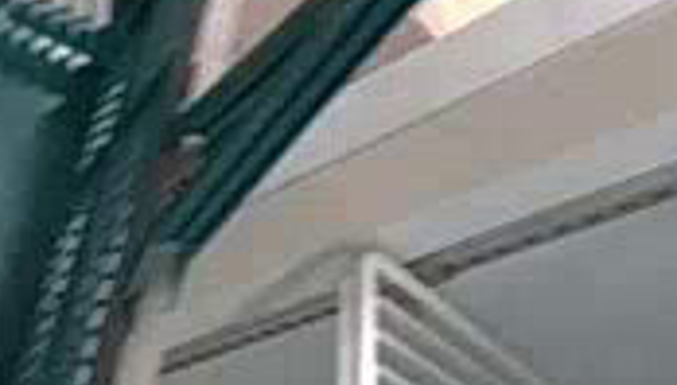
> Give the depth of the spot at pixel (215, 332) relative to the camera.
464 mm
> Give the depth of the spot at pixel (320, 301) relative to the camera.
437 mm
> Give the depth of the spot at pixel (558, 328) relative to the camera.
451 mm
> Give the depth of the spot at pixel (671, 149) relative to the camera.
344 mm
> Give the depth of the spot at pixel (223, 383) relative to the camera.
514 mm
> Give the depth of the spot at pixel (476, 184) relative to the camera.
362 mm
